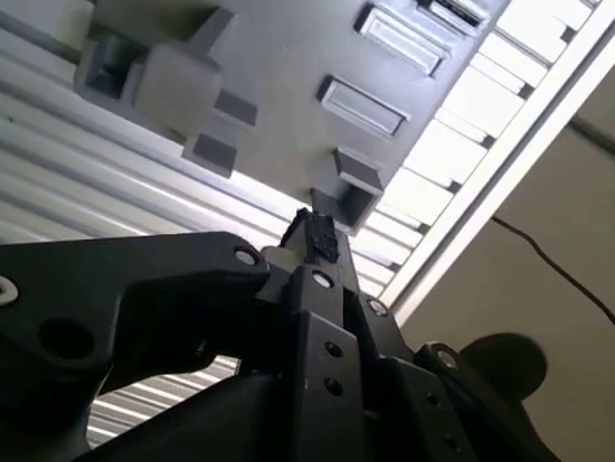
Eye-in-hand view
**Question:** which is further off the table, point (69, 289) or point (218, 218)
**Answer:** Point (69, 289).

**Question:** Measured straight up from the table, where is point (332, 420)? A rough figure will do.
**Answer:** 293 mm.

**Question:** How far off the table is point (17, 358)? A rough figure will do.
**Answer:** 296 mm.

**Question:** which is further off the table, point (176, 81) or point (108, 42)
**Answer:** Point (176, 81).

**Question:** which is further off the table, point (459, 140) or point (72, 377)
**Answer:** Point (72, 377).

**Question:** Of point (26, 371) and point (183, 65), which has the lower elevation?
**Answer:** Point (183, 65).

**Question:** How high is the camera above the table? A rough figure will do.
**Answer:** 343 mm.

